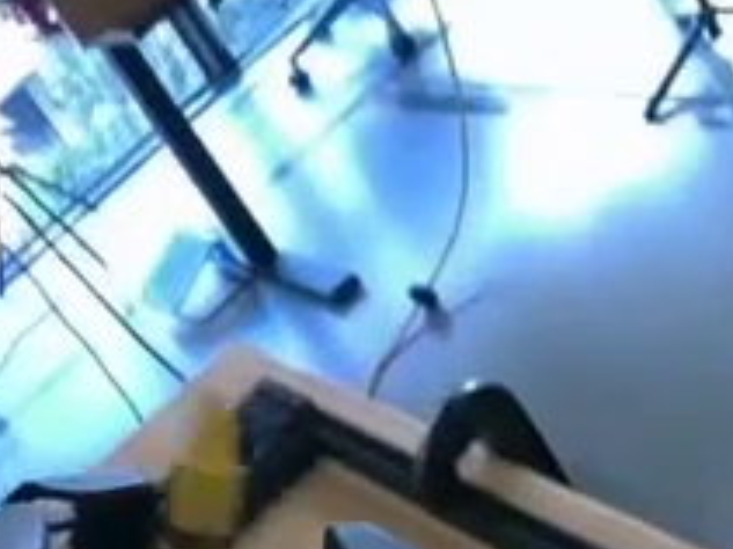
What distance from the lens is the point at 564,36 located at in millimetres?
3043

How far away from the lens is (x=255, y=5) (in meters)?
3.799

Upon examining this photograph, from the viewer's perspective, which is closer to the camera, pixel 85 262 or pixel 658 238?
pixel 658 238

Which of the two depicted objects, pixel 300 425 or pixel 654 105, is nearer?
pixel 300 425

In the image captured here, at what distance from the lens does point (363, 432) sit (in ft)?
2.177

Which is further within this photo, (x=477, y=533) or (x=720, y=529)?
(x=720, y=529)

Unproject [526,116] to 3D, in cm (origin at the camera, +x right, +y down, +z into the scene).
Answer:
(35.1, -36.3, 283.0)

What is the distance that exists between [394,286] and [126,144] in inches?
56.33

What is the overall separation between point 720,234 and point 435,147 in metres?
0.961

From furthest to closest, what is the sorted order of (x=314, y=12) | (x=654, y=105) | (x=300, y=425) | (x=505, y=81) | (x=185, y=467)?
(x=314, y=12) → (x=505, y=81) → (x=654, y=105) → (x=300, y=425) → (x=185, y=467)

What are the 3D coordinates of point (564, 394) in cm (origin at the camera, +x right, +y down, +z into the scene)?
(31.8, 20.4, 200.4)

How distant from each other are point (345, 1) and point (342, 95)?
0.442m

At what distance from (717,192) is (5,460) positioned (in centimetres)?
174.5

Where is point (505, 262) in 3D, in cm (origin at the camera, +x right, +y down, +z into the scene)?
(26.2, -2.0, 239.7)

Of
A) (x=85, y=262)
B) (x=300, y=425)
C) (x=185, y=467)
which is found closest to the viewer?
(x=185, y=467)

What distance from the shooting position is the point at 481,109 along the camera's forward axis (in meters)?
2.977

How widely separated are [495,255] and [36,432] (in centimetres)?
124.3

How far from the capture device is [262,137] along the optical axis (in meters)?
3.584

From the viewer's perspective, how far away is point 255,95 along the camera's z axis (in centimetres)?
381.9

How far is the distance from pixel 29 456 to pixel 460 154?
129.3 cm

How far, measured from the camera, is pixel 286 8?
3834mm

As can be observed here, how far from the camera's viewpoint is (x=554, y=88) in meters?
2.864

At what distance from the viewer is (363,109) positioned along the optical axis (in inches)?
132.40
